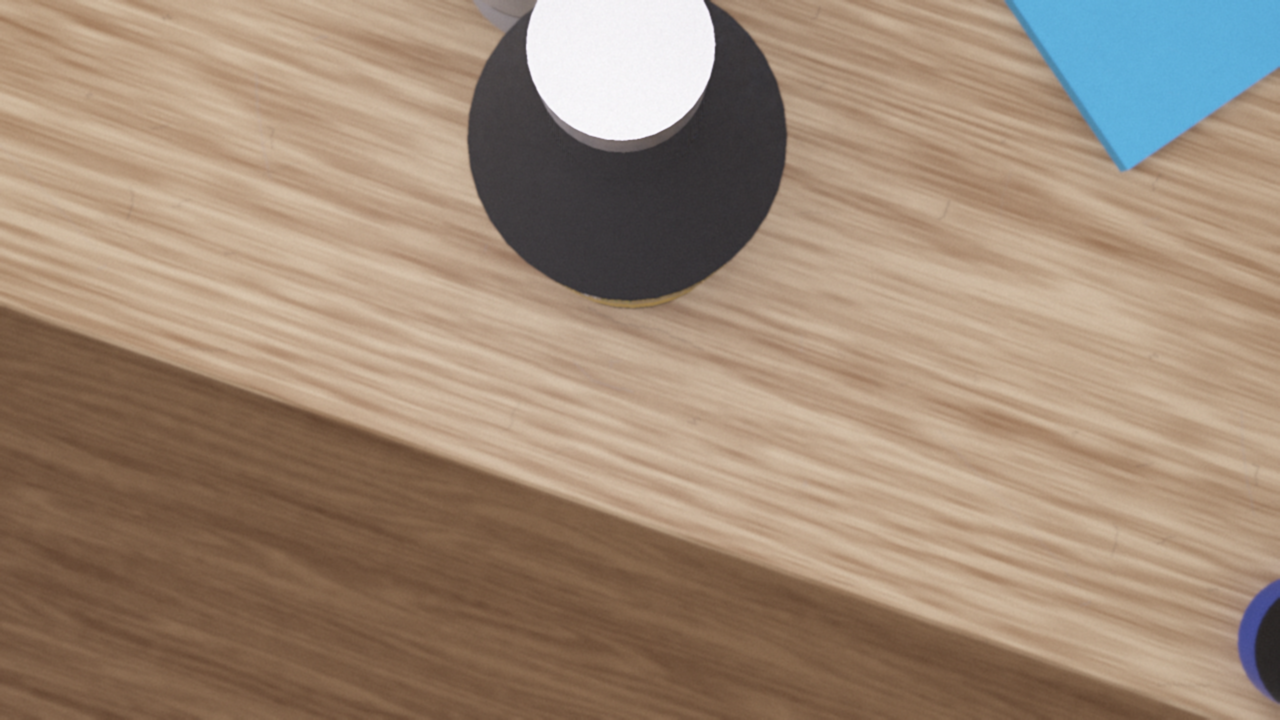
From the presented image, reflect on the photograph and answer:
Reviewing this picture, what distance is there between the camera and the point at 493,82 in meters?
0.341

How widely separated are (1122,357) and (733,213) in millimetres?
257

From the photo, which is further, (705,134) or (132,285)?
(132,285)

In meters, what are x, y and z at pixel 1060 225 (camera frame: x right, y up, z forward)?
(0.152, 0.049, 0.540)

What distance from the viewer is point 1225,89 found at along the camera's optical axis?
530 millimetres

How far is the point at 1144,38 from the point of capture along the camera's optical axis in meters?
0.530

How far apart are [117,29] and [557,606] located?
997mm

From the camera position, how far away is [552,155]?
1.010ft

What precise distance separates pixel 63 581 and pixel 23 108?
103.0cm

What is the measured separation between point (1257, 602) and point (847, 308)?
0.181m

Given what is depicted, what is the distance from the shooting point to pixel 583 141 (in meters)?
0.254

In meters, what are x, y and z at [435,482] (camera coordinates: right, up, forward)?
(-0.200, -0.120, 1.460)

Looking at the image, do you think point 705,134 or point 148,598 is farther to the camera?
point 148,598

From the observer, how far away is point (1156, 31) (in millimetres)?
530

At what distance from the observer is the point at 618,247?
1.084ft

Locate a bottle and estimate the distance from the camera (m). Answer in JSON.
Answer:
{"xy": [627, 144], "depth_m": 0.246}

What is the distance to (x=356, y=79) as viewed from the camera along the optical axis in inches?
21.24

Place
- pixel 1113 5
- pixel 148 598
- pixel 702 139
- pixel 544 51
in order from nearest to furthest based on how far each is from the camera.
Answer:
pixel 544 51 → pixel 702 139 → pixel 1113 5 → pixel 148 598
